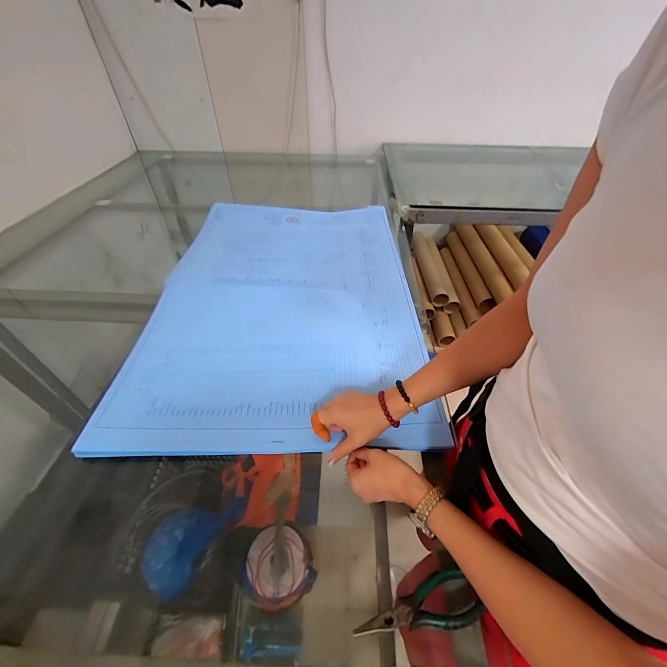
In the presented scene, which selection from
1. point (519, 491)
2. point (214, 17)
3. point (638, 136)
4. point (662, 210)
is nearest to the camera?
point (662, 210)

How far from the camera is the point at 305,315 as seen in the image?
723 mm

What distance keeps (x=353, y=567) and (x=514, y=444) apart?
3.641ft

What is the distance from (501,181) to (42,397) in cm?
231.7

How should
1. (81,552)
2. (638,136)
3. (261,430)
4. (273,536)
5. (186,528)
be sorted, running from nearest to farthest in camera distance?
(638,136), (261,430), (186,528), (273,536), (81,552)

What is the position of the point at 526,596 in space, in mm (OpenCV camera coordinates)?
(174, 236, 277)

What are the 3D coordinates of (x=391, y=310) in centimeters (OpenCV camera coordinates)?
(13.6, -5.2, 71.7)

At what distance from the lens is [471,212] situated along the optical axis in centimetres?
109.9

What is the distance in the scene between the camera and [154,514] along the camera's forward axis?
98.7cm

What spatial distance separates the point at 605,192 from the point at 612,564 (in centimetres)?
28.1

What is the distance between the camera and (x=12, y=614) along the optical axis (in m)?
1.097

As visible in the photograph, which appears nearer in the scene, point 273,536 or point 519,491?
point 519,491

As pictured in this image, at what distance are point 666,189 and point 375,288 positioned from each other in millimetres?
618

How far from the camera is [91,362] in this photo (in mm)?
1515

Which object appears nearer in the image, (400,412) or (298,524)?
(400,412)

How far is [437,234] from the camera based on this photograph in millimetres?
1986

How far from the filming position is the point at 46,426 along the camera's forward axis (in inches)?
50.01

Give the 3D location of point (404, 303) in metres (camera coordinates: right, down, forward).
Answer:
(0.168, -0.072, 0.735)

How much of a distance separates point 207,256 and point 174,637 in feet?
3.621

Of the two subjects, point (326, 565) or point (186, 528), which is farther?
point (326, 565)

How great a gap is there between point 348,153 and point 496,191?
85.8 centimetres

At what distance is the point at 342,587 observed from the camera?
41.95 inches

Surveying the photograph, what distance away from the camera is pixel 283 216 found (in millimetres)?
1110
